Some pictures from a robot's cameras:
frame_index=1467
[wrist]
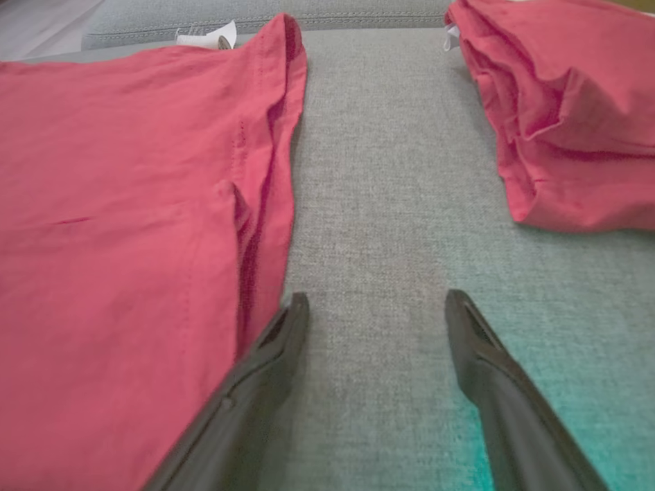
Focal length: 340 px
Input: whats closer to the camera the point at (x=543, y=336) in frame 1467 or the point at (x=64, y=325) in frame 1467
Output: the point at (x=543, y=336) in frame 1467
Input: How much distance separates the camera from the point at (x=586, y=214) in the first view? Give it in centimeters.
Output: 10.6 cm
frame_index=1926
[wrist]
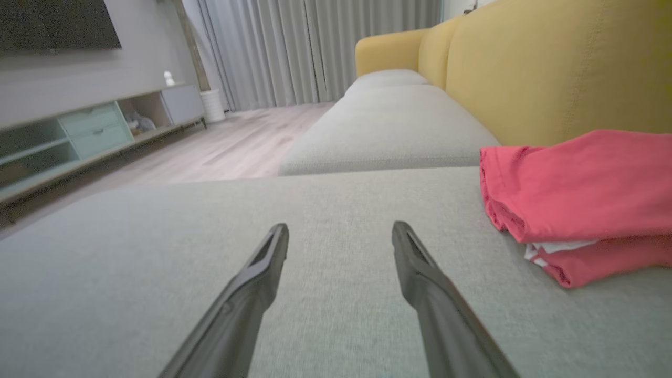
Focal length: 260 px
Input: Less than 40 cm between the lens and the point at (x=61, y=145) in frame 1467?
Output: yes
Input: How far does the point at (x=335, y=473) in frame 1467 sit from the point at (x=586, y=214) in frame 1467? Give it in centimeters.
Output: 11.1 cm
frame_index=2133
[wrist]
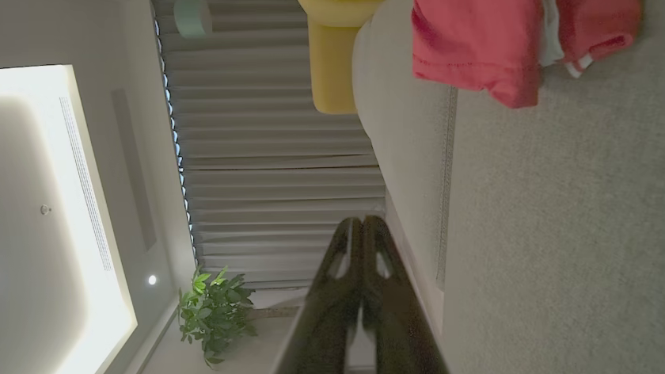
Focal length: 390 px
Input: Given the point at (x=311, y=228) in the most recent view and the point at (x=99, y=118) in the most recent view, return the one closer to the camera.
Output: the point at (x=99, y=118) in the most recent view
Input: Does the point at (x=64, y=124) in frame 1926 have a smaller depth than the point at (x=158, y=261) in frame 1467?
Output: no
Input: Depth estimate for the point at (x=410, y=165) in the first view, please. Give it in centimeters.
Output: 14.4 cm
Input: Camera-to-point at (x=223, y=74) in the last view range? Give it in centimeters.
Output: 352.2 cm
